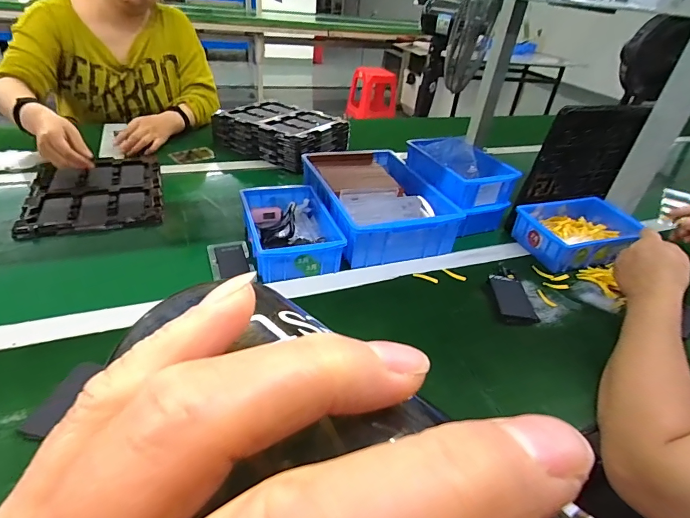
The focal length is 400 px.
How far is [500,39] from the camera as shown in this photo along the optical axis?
1043 millimetres

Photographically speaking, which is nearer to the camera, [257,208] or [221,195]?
[257,208]

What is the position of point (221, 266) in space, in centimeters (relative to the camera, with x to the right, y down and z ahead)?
(-19.1, 1.1, 62.2)

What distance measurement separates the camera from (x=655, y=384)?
1.509 ft

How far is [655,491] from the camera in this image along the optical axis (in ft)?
1.264

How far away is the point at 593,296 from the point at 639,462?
365mm

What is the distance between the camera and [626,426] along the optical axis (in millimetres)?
437

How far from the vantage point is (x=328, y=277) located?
639mm

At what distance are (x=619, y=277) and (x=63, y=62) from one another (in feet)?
4.145

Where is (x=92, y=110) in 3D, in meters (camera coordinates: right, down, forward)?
(-0.662, -0.388, 1.056)

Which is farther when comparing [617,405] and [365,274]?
[365,274]

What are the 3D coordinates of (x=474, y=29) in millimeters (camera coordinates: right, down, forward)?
(468, -830, 1457)

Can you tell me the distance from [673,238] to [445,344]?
48.1cm

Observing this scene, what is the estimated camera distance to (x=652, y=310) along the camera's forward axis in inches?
21.38

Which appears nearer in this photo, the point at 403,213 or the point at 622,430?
the point at 622,430

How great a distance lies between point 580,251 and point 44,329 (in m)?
0.834

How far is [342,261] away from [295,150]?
376mm

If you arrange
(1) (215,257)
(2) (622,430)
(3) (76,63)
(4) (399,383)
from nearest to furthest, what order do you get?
(4) (399,383) → (2) (622,430) → (1) (215,257) → (3) (76,63)

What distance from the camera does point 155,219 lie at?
717 mm

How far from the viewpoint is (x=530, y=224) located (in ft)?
2.493

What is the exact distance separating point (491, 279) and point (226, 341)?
0.633 m

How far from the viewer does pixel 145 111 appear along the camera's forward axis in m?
1.133

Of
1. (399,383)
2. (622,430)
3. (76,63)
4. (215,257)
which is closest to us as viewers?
(399,383)
